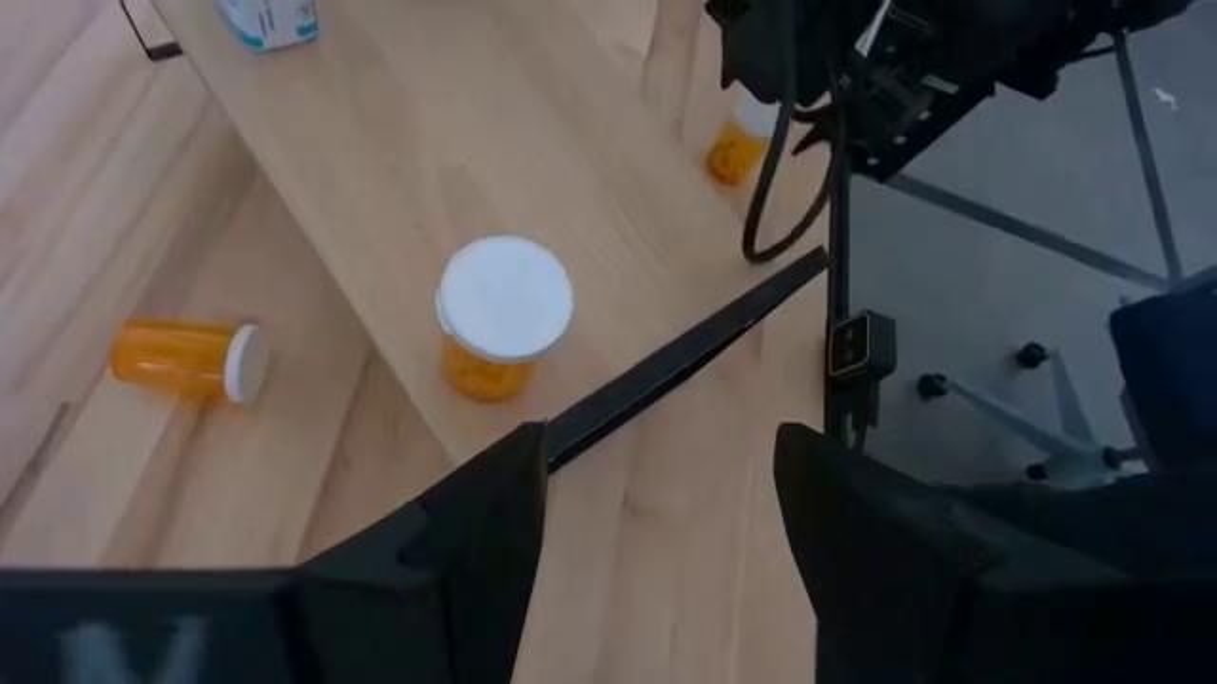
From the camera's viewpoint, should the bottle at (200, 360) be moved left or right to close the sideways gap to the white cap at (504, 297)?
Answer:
right
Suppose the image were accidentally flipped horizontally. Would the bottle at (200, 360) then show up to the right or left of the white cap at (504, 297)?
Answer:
right
